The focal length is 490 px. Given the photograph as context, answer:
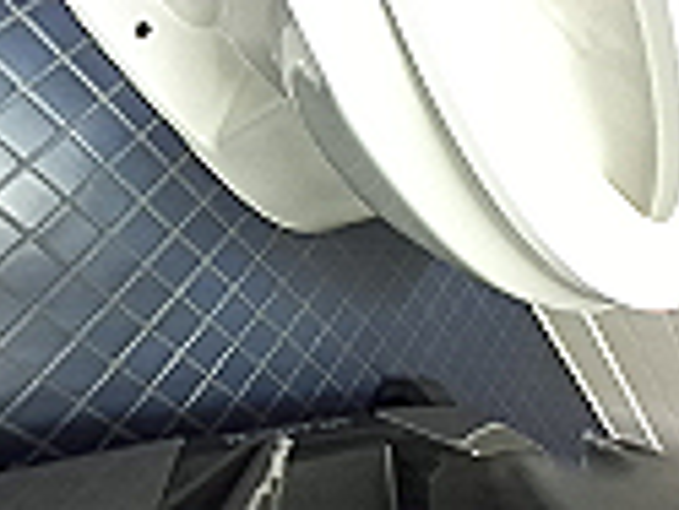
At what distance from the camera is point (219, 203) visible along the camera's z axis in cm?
60.4

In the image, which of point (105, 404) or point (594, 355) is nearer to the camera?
point (105, 404)

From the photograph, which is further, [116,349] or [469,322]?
[469,322]

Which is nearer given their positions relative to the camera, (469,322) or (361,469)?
(361,469)

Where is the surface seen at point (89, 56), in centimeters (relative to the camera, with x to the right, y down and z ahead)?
(-26.0, -20.6, 51.5)

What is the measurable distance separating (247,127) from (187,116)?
8.7 cm

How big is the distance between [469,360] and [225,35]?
0.681 m

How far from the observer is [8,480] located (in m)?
0.347

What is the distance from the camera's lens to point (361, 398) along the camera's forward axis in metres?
0.746

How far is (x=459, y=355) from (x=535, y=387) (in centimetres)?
27.5

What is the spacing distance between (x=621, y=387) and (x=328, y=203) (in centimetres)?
85.6

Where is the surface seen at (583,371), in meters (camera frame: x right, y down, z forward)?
(0.554, 0.265, 1.079)

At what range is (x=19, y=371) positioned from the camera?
49.0 cm

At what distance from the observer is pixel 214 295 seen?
60.7cm

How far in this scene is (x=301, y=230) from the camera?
0.647 m

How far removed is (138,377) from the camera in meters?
0.555

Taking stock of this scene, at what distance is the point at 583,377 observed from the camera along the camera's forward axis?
3.589 feet

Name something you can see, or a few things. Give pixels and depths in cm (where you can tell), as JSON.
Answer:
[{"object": "toilet bowl", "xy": [486, 176]}, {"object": "floor", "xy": [105, 273], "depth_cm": 53.5}]
